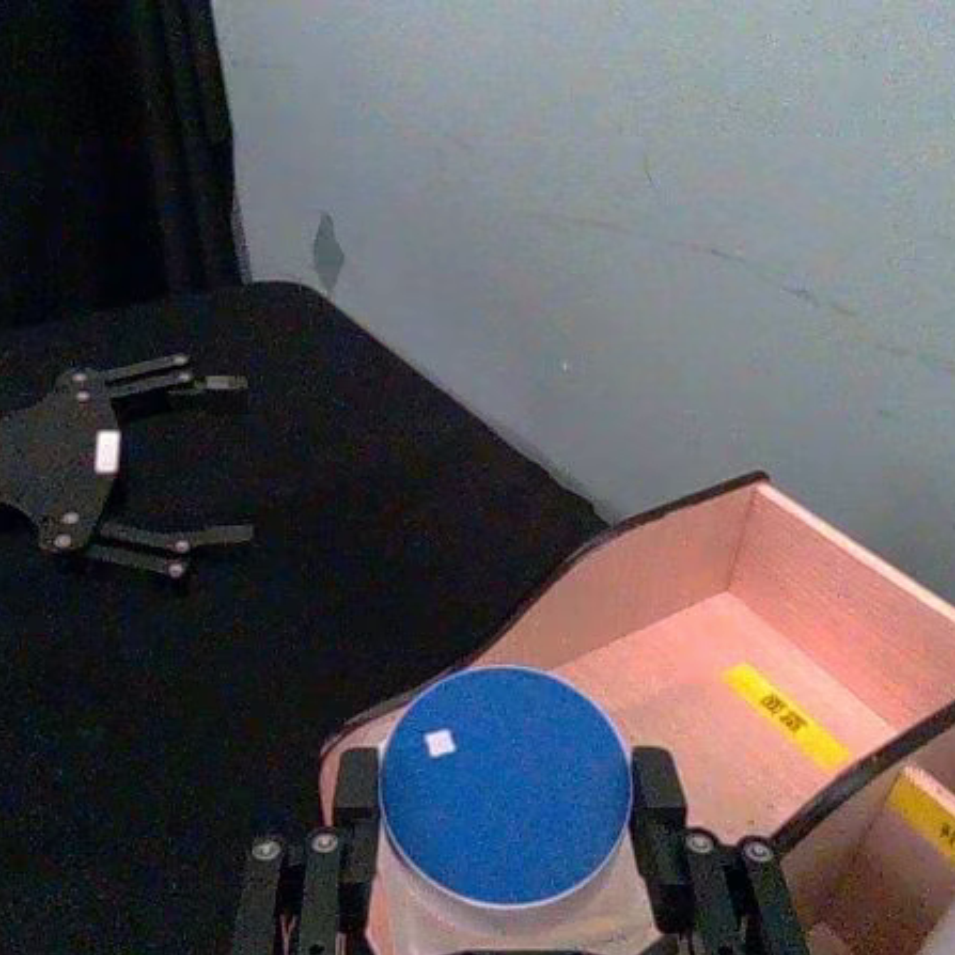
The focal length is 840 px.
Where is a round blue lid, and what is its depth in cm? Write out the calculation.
Pixel: (503, 789)
Edges: (379, 787), (631, 787)
Size in pixels = 631 - 379 = 252 px
Physical size ≈ 4.6 cm
Distance = focal length * physical size / size in pixels = 840 * 4.6 / 252 = 15.3 cm
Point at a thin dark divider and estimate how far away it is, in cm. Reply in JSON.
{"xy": [906, 740], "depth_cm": 22.9}
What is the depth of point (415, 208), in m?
0.617
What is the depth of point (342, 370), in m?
0.680
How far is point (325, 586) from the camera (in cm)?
47.3
